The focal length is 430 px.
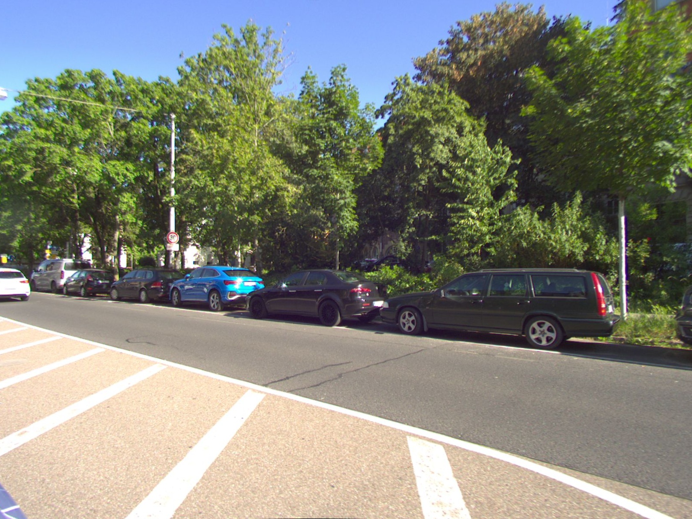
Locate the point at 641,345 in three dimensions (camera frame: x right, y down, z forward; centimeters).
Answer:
(584, 165, 898)

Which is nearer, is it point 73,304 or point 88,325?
point 88,325

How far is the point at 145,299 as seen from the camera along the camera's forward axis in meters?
17.3

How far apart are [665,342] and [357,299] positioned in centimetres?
619

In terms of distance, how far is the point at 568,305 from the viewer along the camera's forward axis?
781 centimetres

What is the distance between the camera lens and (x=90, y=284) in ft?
70.4

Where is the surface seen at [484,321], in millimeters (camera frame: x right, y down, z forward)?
(2665, 1172, 8569)

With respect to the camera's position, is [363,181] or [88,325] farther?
[363,181]

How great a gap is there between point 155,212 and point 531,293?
29420 millimetres

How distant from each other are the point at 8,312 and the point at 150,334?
10007 mm

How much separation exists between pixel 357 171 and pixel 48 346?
1006cm

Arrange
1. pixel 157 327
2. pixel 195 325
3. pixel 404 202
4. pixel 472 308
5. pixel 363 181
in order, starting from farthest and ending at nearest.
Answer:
pixel 404 202 → pixel 363 181 → pixel 195 325 → pixel 157 327 → pixel 472 308

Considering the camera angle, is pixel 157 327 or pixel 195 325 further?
pixel 195 325

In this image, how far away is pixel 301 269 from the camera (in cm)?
2501

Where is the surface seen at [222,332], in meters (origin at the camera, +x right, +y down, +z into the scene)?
(-3.15, 1.81, 10.78)

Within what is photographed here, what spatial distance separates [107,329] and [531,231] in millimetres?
12841

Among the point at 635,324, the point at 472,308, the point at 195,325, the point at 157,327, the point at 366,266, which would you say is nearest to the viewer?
the point at 472,308

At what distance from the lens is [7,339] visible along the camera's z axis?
358 inches

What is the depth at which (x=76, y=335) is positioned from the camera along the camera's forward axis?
9.85 meters

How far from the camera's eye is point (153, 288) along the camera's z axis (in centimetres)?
1724

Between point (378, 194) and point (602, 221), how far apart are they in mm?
10056

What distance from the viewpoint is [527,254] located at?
1475 centimetres

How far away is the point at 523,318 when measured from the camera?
8121 millimetres
